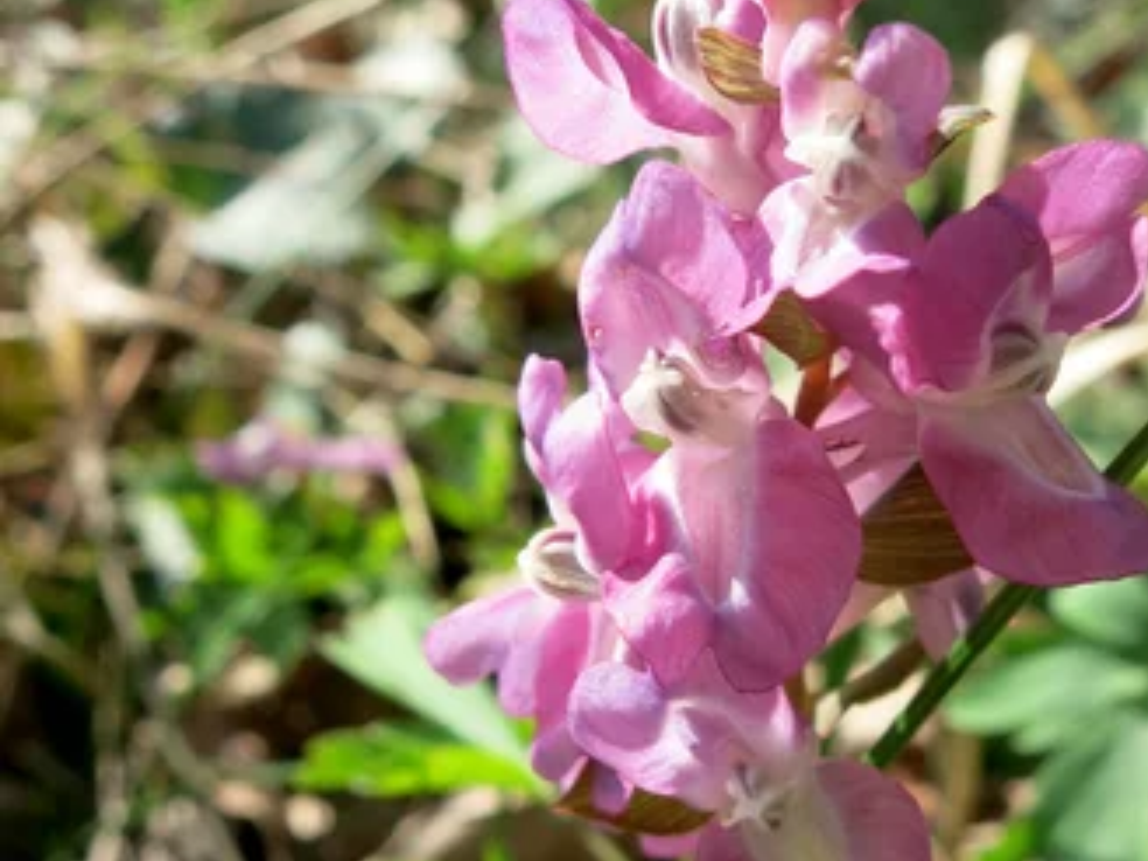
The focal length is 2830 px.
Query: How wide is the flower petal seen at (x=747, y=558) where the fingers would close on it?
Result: about 1.1 cm
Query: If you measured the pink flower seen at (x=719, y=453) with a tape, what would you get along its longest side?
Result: about 2.7 cm
